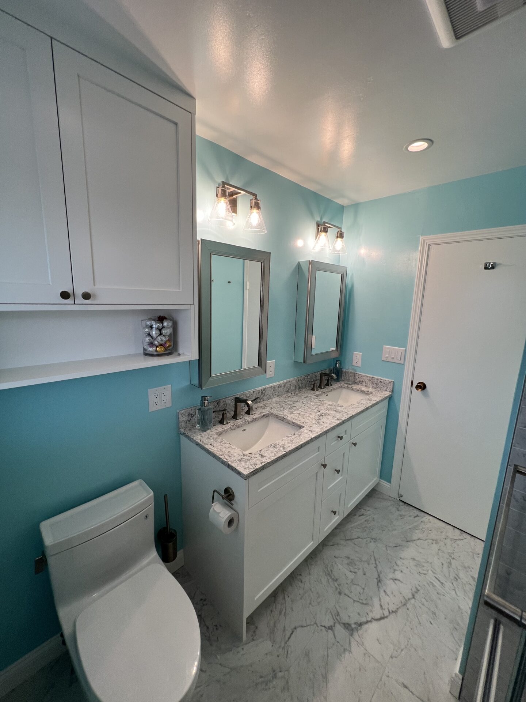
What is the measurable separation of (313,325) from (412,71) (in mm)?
1427

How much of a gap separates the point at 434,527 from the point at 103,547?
222 cm

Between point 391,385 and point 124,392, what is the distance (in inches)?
77.3

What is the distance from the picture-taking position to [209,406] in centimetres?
159

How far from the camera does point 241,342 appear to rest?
5.63 feet

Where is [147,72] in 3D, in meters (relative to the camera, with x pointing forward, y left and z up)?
(0.99, 0.41, 1.00)

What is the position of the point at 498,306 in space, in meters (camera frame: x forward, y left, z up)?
(1.75, -1.50, 0.28)

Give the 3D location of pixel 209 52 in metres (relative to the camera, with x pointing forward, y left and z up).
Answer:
(0.92, 0.18, 1.00)

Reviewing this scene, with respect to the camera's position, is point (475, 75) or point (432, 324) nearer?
point (475, 75)

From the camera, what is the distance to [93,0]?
0.73 meters

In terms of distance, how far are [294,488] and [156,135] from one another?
169 centimetres

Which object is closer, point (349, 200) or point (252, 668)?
point (252, 668)

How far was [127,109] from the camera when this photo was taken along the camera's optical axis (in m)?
0.96

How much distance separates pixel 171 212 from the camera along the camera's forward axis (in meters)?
1.12

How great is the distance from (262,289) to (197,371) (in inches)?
26.1

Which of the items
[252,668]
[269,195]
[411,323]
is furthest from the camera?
[411,323]

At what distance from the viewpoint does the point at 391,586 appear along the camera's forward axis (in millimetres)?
1616

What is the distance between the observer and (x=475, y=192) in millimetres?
1771

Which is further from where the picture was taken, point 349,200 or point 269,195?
point 349,200

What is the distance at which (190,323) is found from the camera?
4.19ft

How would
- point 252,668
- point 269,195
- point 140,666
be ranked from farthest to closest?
point 269,195
point 252,668
point 140,666

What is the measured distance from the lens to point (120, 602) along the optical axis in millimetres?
1067

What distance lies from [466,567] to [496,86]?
8.18ft
